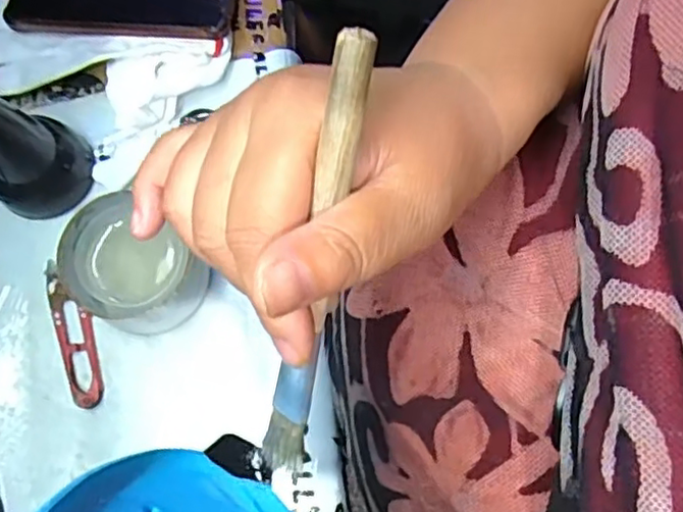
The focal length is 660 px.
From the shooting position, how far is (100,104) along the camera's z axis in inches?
19.27

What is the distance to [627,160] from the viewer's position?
0.644 feet

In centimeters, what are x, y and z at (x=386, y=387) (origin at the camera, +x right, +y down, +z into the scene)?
(2.1, 6.0, 30.2)

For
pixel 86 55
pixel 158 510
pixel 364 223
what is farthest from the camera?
pixel 86 55

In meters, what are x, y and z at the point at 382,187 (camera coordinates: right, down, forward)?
(0.012, -0.020, 0.192)

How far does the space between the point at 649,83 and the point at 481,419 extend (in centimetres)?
13.8

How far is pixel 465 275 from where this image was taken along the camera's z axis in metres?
0.271

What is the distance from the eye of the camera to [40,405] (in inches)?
17.08

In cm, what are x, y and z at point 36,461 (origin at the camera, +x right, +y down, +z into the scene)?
(-19.5, 13.1, 42.4)

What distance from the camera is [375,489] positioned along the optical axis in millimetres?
320

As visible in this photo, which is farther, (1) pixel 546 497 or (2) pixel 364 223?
(1) pixel 546 497

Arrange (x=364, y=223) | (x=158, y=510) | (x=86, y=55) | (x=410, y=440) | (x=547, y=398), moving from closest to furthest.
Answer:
1. (x=364, y=223)
2. (x=158, y=510)
3. (x=547, y=398)
4. (x=410, y=440)
5. (x=86, y=55)

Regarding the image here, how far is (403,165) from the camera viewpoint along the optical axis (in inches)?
7.74

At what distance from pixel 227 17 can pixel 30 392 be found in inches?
11.57

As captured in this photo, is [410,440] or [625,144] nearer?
[625,144]

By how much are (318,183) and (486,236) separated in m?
0.106

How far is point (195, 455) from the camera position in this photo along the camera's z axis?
0.242m

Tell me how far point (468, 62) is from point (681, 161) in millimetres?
85

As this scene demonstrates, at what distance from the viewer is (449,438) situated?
10.71 inches

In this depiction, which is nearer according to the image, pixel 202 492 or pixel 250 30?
pixel 202 492

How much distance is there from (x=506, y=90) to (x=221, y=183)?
107 millimetres

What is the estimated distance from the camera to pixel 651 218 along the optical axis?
0.189 meters

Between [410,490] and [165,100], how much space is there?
0.318 m
